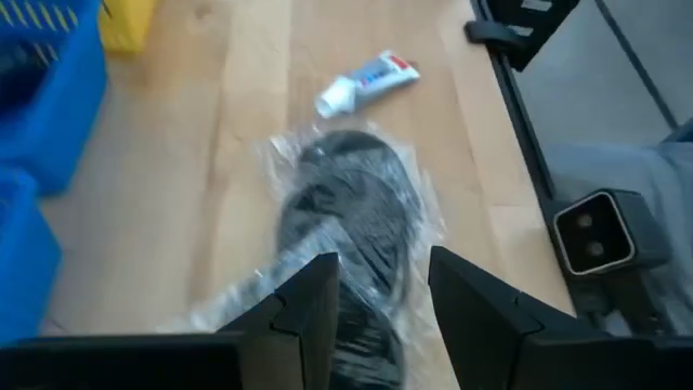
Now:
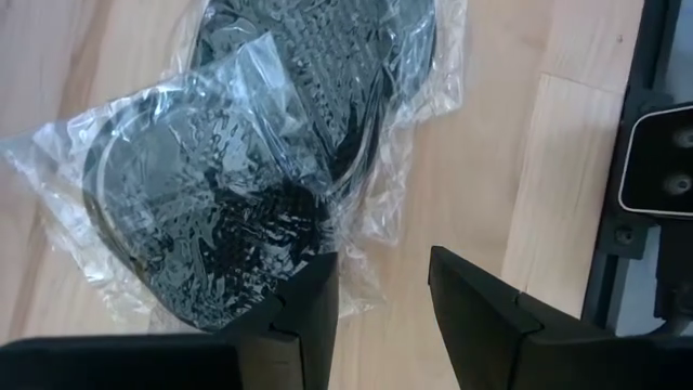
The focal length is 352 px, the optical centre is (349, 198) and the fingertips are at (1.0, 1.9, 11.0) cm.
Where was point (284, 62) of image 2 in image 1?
[346, 232]
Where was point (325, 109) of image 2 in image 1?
[375, 256]
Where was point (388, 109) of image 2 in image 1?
[410, 248]
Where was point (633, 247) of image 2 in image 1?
[598, 301]
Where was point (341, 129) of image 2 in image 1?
[386, 265]
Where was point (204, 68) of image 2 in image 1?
[289, 249]
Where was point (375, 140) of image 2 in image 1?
[407, 267]
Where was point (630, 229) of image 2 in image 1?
[589, 288]
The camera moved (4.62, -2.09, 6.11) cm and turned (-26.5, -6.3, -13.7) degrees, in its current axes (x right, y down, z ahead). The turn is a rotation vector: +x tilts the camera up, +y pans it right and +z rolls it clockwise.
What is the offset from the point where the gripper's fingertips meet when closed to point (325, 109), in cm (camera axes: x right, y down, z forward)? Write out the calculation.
Match in image 1: (375, 256)
Lens distortion: small
Corrected for the turn = (375, 256) rotated by (26.5, 6.3, 13.7) degrees = (421, 100)
Shift in x = 421 - 325 = 96 px
Pixels from centre = 421 - 349 = 72 px
Depth = (focal length * move right - pixels from centre * move ahead) / shift = (352 * 4.62 - 72 * 6.11) / 96 = (1626.24 - 439.92) / 96 = 1186.32 / 96 = 12.4 cm
Right of the camera = (x - centre x) * depth / focal length = (325 - 349) * 12.4 / 352 = -0.8 cm
Down from the camera = (y - centre y) * depth / focal length = (109 - 198) * 12.4 / 352 = -3.1 cm
Offset = (right, down, depth) - fingertips = (-0.8, -3.1, 12.4) - (1.0, 1.9, 11.0) = (-1.8, -5.0, 1.4) cm
Would the fingertips close on that exact spot? no
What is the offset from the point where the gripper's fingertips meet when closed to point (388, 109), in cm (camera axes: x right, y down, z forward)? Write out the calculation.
Match in image 1: (410, 248)
Lens distortion: small
Corrected for the turn = (410, 248) rotated by (26.5, 6.3, 13.7) degrees = (460, 101)
Shift in x = 460 - 388 = 72 px
Pixels from centre = 460 - 349 = 111 px
Depth = (focal length * move right - pixels from centre * move ahead) / shift = (352 * 4.62 - 111 * 6.11) / 72 = (1626.24 - 678.21) / 72 = 948.03 / 72 = 13.2 cm
Right of the camera = (x - centre x) * depth / focal length = (388 - 349) * 13.2 / 352 = 1.5 cm
Down from the camera = (y - centre y) * depth / focal length = (109 - 198) * 13.2 / 352 = -3.3 cm
Offset = (right, down, depth) - fingertips = (1.5, -3.3, 13.2) - (1.0, 1.9, 11.0) = (0.5, -5.2, 2.2) cm
Would the fingertips close on that exact spot? no
